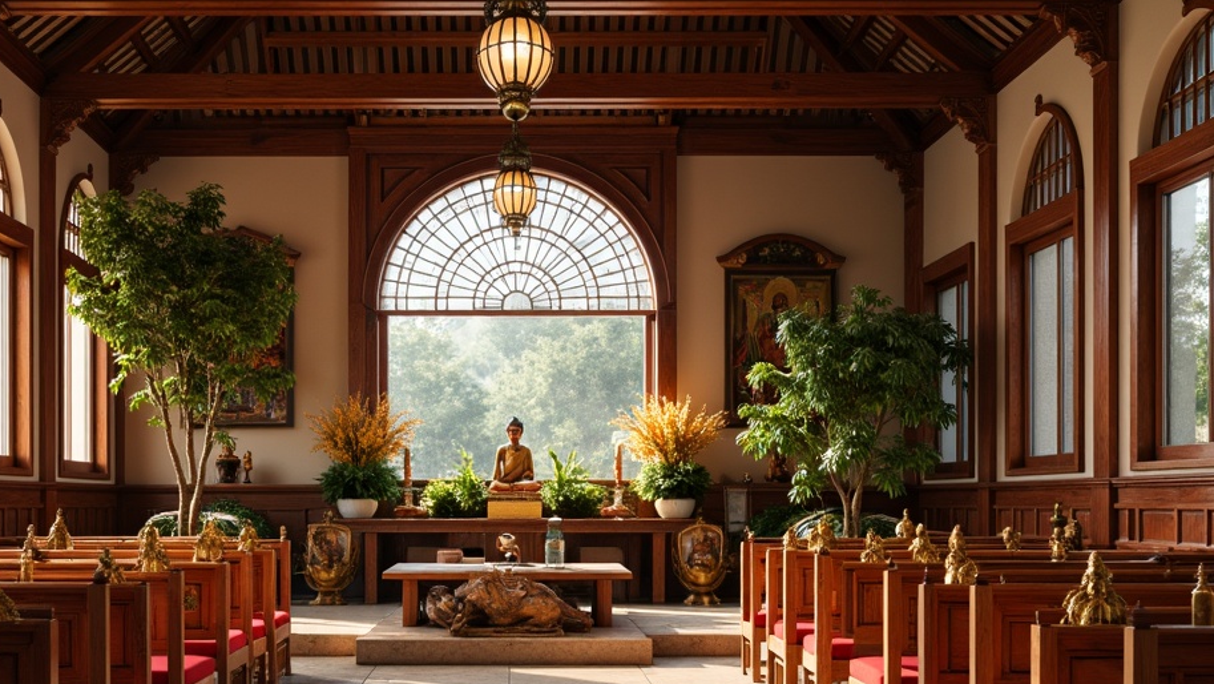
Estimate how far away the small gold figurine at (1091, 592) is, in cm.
343.9
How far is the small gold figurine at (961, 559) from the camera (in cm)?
466.8
